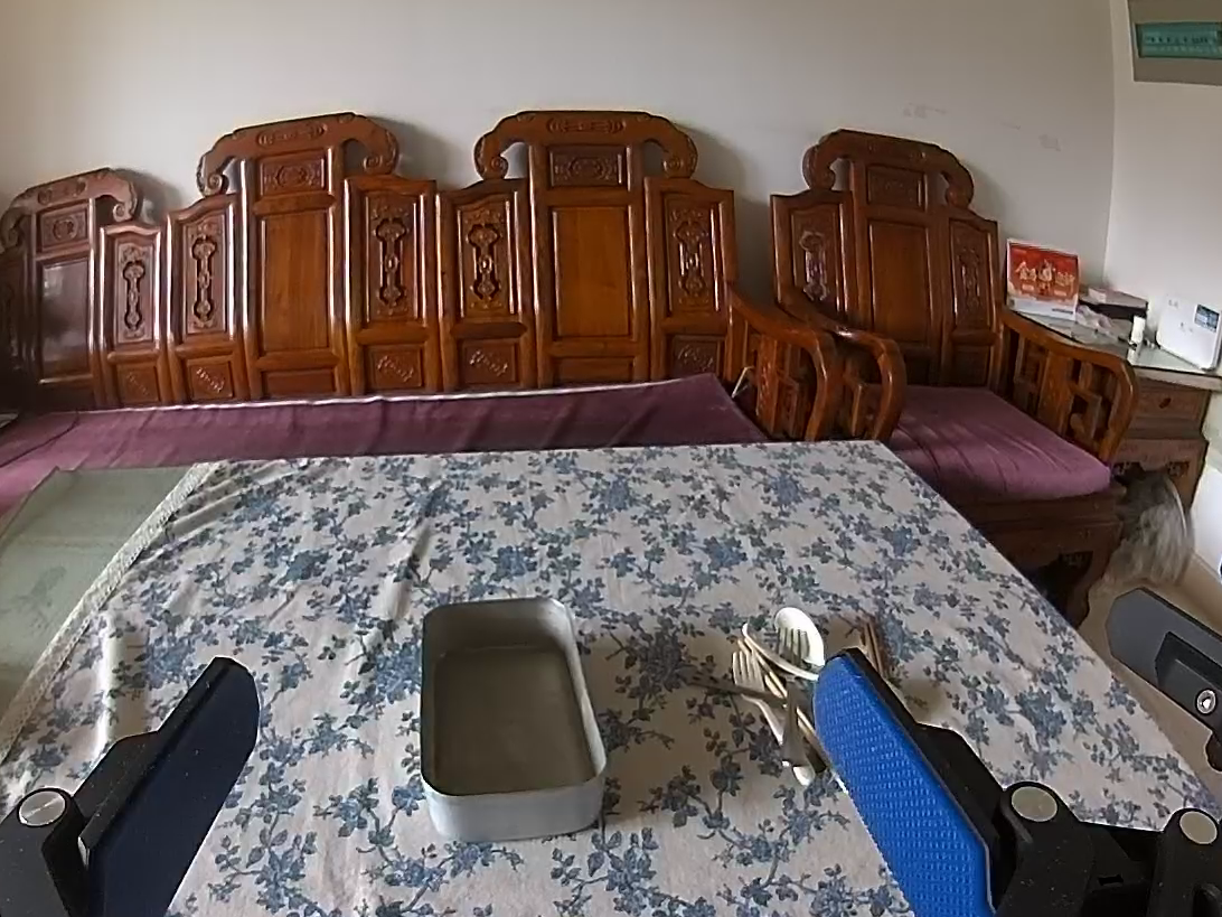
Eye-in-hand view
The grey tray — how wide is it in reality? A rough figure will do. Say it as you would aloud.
Thirteen centimetres.
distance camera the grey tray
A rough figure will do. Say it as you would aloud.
Fifty-one centimetres.
